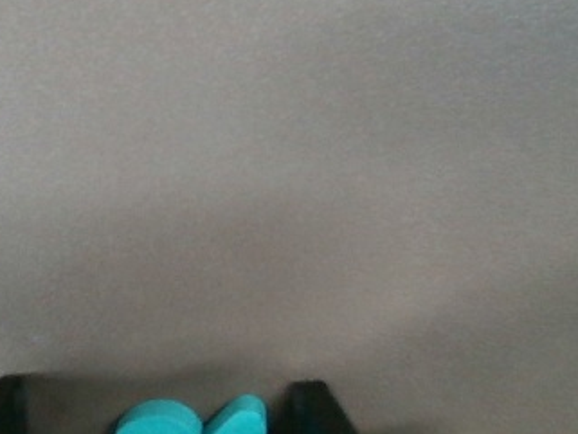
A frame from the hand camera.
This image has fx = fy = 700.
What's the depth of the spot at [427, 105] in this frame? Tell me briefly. Around 0.14 m.
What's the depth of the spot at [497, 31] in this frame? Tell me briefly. Around 0.14 m.
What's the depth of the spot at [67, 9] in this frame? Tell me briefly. Around 0.14 m.
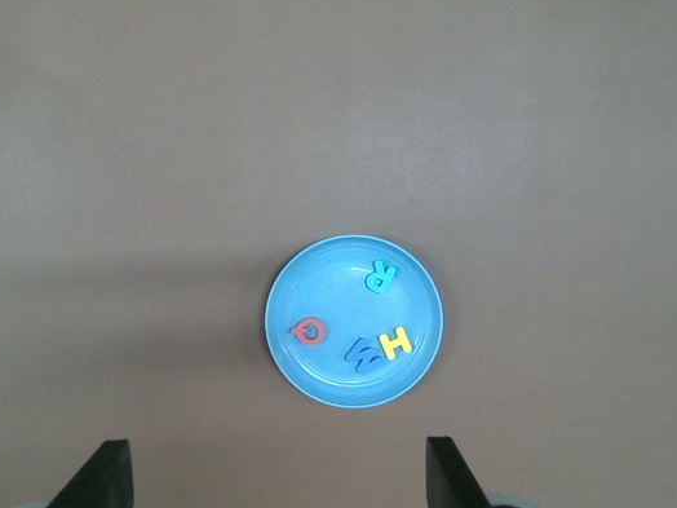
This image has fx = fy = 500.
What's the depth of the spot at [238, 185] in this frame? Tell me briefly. Around 0.56 m.
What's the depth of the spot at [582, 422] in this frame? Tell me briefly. Around 0.60 m.
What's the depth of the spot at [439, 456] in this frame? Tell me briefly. Around 0.13 m.
